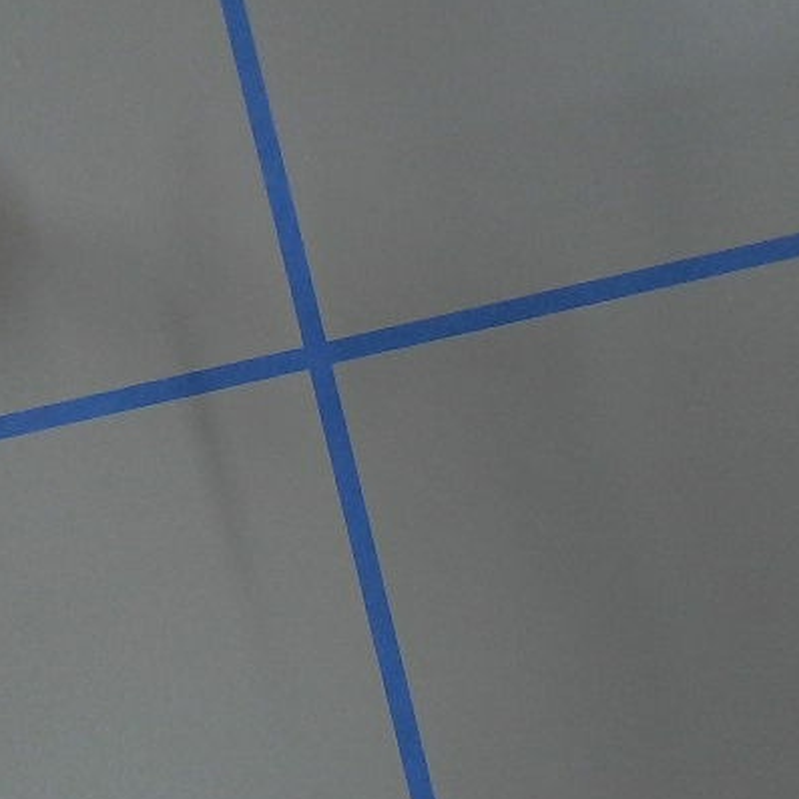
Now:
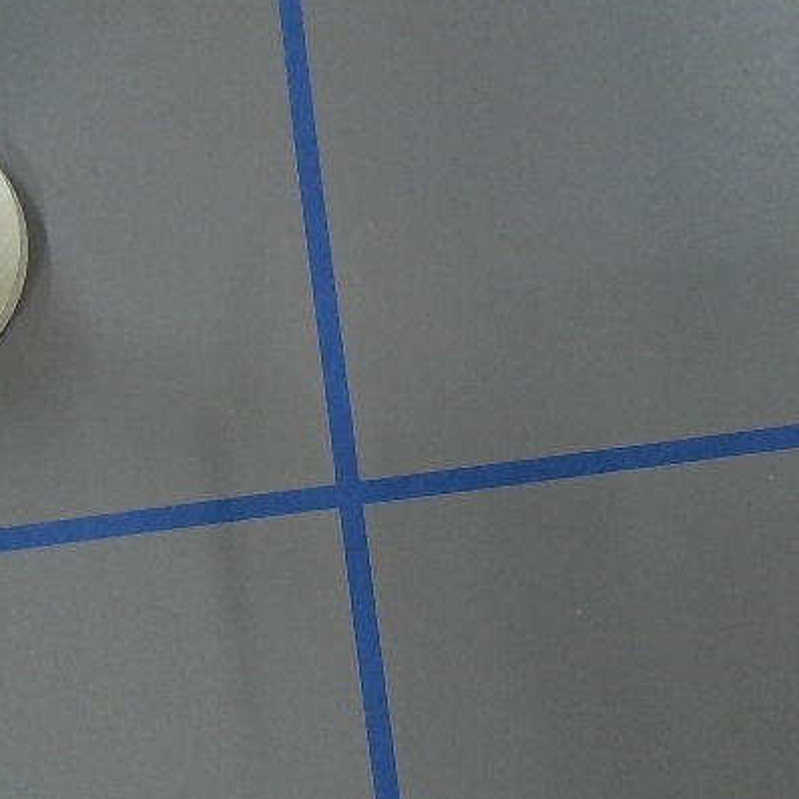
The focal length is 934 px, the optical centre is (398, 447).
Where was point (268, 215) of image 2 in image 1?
[205, 82]
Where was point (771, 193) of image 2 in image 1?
[715, 8]
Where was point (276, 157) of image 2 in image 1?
[206, 20]
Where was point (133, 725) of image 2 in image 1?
[133, 599]
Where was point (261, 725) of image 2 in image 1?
[256, 587]
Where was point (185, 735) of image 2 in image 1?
[184, 603]
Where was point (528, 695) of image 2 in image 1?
[511, 532]
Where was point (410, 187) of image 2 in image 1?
[347, 38]
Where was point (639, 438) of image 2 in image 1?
[599, 272]
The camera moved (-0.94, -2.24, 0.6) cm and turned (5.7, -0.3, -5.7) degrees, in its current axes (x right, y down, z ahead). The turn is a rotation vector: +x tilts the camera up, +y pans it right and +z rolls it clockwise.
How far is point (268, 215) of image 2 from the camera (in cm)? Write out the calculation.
In image 1: (205, 82)
Lens distortion: small
With the camera's turn undone = (205, 82) rotated by (-5.7, 0.3, 5.7) degrees = (248, 169)
Disparity in y = 169 - 215 = -46 px
Pixels from centre = 169 - 447 = -278 px
Depth = (focal length × move down - pixels from centre × move ahead) / disparity = (934 × (-2.24) - (-278) × 0.6) / (-46) = (-2092.16 - (-166.8)) / (-46) = -1925.36 / (-46) = 41.9 cm
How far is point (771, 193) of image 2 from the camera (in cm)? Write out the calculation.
In image 1: (715, 8)
Lens distortion: small
With the camera's turn undone = (715, 8) rotated by (-5.7, 0.3, 5.7) degrees = (744, 148)
Disparity in y = 148 - 193 = -45 px
Pixels from centre = 148 - 447 = -299 px
Depth = (focal length × move down - pixels from centre × move ahead) / disparity = (934 × (-2.24) - (-299) × 0.6) / (-45) = (-2092.16 - (-179.4)) / (-45) = -1912.76 / (-45) = 42.5 cm
